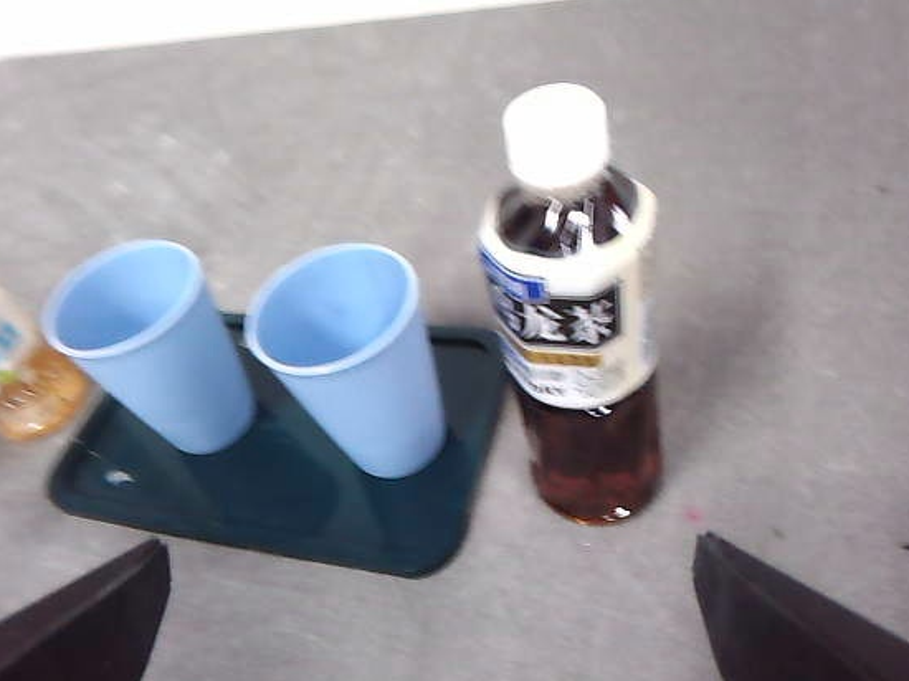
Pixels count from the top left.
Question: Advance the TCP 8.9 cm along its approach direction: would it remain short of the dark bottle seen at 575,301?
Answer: yes

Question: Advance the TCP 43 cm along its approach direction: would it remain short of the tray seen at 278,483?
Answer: no

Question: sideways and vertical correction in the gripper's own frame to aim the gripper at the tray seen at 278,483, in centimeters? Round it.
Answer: left: 9 cm; down: 13 cm

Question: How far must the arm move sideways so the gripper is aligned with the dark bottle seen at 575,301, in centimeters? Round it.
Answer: right: 5 cm

